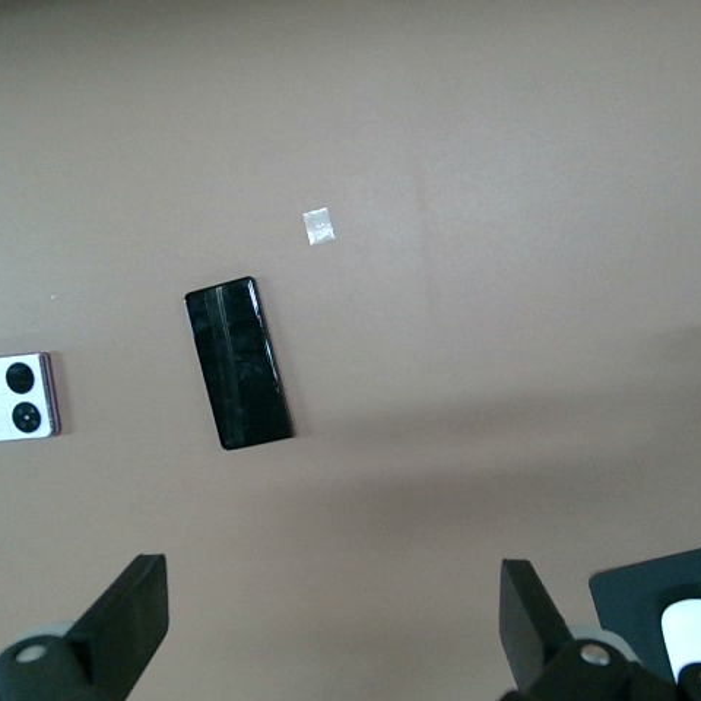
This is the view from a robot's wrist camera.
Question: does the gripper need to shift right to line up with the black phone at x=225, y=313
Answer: Nope

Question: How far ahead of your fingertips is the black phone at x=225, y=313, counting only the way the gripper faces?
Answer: About 37.6 cm.

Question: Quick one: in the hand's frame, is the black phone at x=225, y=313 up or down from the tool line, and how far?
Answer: Up 7.1 cm.

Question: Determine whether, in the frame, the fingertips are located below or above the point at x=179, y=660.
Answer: Above.

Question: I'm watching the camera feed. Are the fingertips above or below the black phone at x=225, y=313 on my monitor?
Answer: Below.

